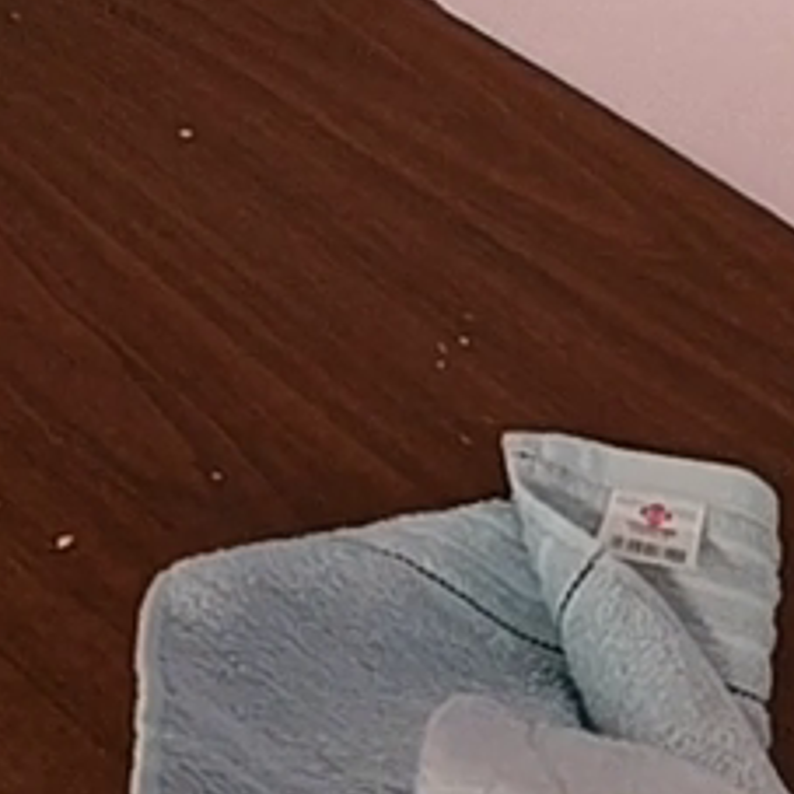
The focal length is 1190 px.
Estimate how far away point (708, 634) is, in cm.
36.7
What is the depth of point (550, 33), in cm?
47.9
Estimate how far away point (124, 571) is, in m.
0.347
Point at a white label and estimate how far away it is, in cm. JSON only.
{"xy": [648, 529], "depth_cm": 37.8}
